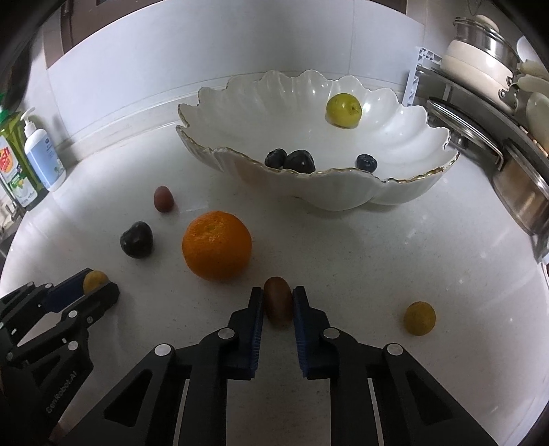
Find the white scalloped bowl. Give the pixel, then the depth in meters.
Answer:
[309,196], 0.125 meters

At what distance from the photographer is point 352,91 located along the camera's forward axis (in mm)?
247

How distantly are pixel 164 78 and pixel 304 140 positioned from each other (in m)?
0.274

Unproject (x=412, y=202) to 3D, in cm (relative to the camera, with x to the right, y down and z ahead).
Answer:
(13.6, -3.3, 18.1)

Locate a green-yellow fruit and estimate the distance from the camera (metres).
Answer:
(344, 110), 0.226 metres

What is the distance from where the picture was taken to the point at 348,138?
0.769 feet

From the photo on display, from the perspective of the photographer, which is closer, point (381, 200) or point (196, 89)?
point (381, 200)

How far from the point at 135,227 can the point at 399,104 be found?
33.4 centimetres

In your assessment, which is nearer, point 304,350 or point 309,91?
point 304,350

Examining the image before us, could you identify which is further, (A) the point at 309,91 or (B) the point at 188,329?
(A) the point at 309,91

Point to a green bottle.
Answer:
[14, 165]

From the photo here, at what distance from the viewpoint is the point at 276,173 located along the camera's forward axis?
4.22 inches

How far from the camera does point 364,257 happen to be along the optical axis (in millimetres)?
146

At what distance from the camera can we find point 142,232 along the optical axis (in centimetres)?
13.7

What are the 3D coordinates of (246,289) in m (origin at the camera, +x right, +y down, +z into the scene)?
(-0.020, 0.035, 0.133)

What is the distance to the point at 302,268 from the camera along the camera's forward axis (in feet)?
0.466

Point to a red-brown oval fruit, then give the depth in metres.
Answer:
[163,198], 0.168 metres

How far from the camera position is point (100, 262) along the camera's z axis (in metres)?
0.143

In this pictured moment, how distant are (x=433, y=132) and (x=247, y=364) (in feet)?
0.871

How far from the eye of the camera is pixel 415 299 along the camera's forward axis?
0.123 m

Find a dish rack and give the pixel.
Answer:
(480,113)

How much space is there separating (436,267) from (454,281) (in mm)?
23

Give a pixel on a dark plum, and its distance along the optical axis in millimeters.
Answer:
(136, 239), 133 millimeters
